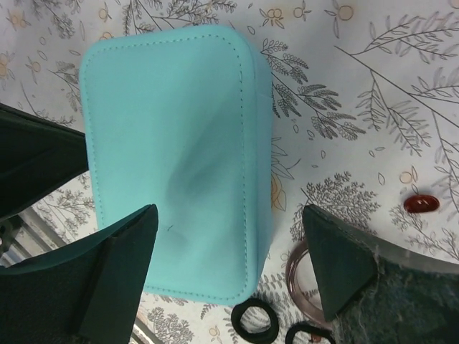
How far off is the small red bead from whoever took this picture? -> approx. 6.8 inches
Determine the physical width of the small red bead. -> approx. 0.5 inches
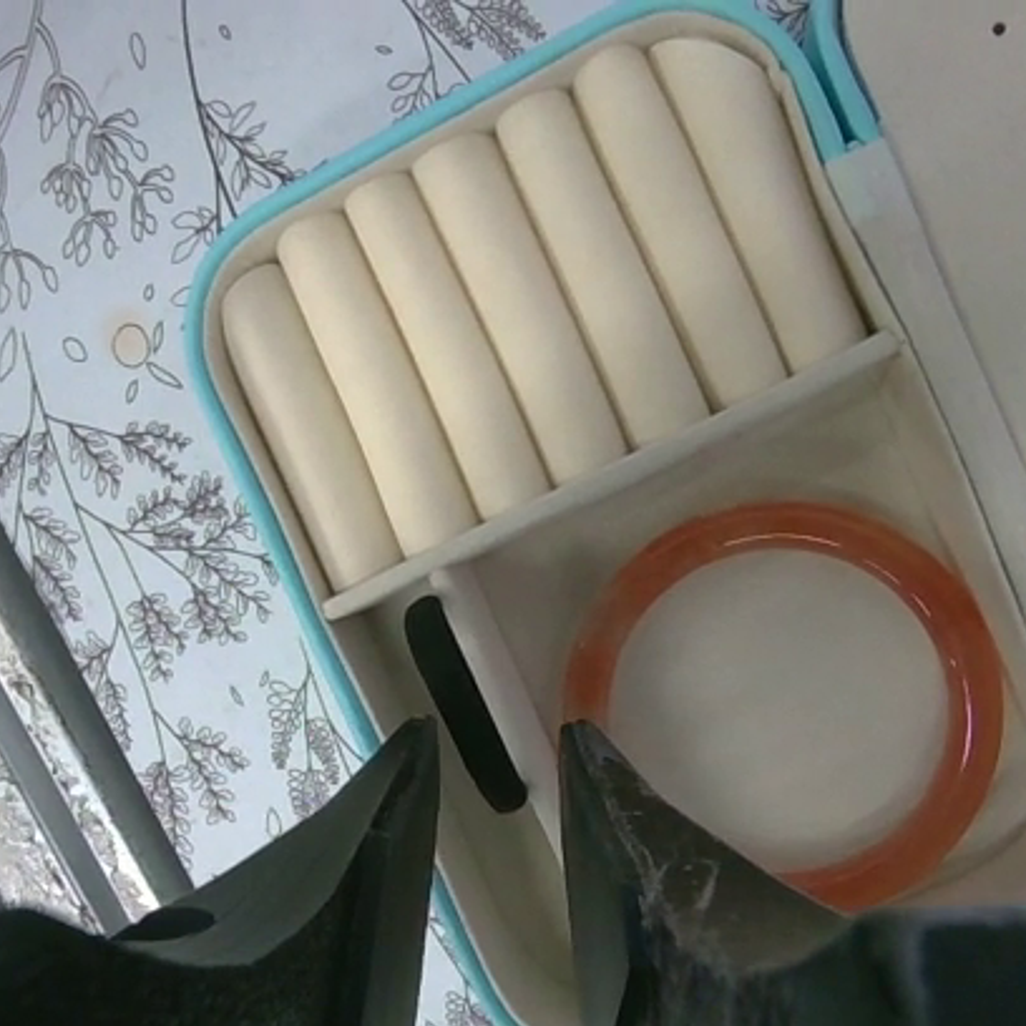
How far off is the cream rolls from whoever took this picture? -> approx. 6.3 inches
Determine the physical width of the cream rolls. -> approx. 0.5 inches
